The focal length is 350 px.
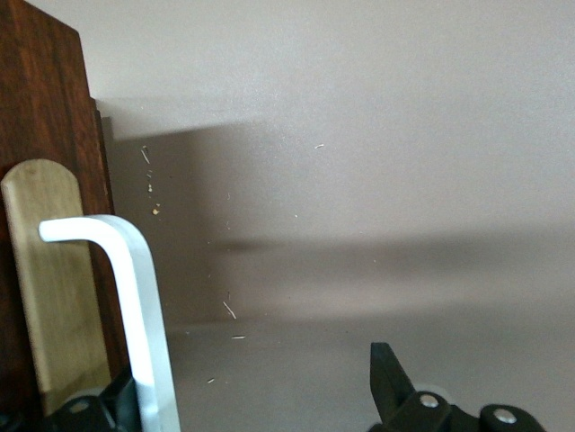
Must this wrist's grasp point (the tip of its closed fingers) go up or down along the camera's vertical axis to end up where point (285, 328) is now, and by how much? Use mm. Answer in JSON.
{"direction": "down", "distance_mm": 27}

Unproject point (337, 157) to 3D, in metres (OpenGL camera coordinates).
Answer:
(0.035, 0.047, -0.262)

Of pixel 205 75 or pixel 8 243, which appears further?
pixel 205 75

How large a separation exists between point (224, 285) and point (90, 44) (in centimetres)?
22.0

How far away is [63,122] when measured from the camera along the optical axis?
142 mm

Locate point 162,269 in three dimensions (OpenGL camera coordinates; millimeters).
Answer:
(-108, -42, -293)

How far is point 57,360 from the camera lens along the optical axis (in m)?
0.120

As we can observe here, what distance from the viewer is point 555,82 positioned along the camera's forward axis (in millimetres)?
236

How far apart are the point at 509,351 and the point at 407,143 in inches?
6.99

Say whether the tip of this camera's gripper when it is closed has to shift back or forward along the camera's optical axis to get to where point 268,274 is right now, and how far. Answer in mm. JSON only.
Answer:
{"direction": "forward", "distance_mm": 118}

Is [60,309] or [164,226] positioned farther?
[164,226]

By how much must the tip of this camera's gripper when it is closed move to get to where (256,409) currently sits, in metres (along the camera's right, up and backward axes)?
(-0.019, -0.101, -0.135)

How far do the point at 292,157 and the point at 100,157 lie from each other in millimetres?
142

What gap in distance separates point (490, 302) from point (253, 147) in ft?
0.708

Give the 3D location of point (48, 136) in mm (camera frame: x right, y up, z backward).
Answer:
(-94, 33, -135)

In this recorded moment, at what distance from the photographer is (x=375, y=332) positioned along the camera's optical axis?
0.909ft

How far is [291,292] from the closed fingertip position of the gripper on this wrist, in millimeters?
118

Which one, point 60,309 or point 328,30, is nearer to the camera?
point 60,309

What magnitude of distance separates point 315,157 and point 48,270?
189mm

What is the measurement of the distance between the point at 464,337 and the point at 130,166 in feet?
0.978

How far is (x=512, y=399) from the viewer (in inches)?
10.59

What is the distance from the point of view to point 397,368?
0.125m

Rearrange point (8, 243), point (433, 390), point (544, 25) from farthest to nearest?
1. point (433, 390)
2. point (544, 25)
3. point (8, 243)

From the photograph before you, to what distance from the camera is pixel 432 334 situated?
0.890ft

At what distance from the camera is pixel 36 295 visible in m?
0.116

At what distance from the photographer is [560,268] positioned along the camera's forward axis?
252 millimetres

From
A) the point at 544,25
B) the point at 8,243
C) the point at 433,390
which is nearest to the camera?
the point at 8,243
